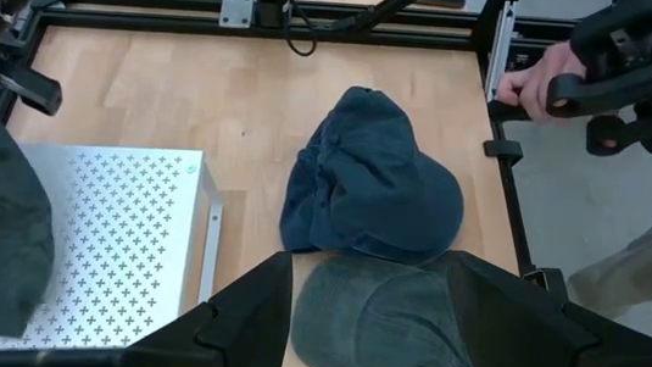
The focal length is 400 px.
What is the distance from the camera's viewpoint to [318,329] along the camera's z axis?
434 millimetres

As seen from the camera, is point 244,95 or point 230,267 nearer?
point 230,267

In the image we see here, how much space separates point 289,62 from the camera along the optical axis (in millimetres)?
658

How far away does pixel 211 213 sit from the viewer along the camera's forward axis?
527 mm

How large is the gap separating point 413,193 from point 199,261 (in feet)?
0.924

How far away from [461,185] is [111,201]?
1.479ft

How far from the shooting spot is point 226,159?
0.570m

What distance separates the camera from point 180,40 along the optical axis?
66.0 cm

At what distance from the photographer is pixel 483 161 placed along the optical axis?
598mm

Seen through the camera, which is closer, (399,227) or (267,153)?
(399,227)

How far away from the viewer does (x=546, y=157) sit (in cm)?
162.2

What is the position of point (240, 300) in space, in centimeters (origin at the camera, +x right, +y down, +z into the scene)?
(-1.6, 2.2, 7.5)

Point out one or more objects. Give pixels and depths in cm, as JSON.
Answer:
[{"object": "green hat", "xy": [390, 337], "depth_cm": 41.2}]

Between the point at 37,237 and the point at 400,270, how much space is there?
365mm

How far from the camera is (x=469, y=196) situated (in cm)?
57.0

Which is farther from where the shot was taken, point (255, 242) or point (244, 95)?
point (244, 95)

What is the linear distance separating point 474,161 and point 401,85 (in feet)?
0.566

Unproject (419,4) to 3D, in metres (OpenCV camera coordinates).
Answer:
(0.173, -0.329, 0.730)
